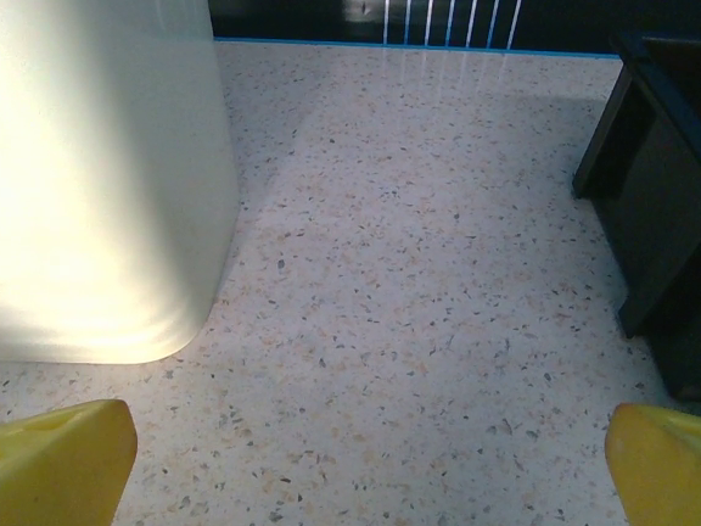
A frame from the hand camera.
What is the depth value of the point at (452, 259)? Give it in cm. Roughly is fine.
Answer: Roughly 23 cm.
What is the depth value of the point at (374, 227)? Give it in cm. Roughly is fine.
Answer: Roughly 24 cm.
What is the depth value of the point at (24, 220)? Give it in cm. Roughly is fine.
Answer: Roughly 13 cm.
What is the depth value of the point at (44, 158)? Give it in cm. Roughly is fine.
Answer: Roughly 12 cm.
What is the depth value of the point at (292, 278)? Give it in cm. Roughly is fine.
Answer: Roughly 22 cm.
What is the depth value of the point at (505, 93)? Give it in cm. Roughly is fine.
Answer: Roughly 34 cm.
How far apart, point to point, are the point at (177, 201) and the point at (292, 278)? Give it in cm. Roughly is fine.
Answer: Roughly 7 cm.
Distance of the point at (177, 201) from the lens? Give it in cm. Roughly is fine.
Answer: Roughly 17 cm.
